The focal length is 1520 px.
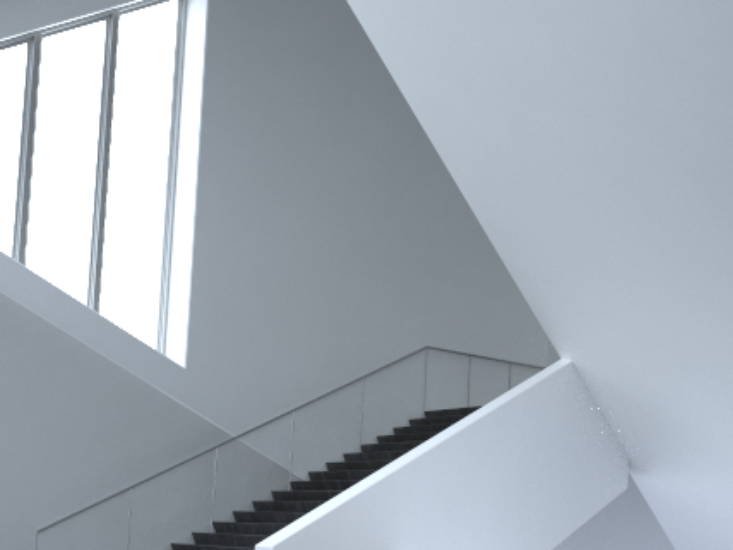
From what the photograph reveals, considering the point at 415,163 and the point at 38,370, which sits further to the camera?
the point at 415,163

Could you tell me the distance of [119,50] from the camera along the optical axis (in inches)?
882

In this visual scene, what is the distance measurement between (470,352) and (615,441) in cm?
699

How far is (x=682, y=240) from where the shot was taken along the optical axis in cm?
1443

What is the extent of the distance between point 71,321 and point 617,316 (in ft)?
25.5

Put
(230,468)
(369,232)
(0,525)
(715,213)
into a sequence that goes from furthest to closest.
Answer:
(369,232) → (230,468) → (0,525) → (715,213)

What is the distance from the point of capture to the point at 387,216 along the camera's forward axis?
25.4 m

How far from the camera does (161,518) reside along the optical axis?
70.3 ft

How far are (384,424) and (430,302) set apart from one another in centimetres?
239

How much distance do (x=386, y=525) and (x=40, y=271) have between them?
305 inches

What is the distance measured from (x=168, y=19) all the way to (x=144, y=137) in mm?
1926

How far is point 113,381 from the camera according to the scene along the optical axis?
21.0 m

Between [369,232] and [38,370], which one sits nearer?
[38,370]

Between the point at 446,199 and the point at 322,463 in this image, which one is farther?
the point at 446,199

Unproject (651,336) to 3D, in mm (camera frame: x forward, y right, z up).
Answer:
(16604, 3109, -677)

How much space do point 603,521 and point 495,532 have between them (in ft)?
30.8

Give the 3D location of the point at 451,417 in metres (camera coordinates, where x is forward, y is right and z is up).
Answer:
(24.18, 1.35, -2.27)

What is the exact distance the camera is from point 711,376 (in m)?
16.2

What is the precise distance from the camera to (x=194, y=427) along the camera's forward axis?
2200 centimetres

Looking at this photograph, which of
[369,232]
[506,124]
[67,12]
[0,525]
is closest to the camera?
[506,124]

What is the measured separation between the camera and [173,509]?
2160 cm

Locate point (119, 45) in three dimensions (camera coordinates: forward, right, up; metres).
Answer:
(22.43, -3.63, 3.36)

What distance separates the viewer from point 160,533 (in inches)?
842
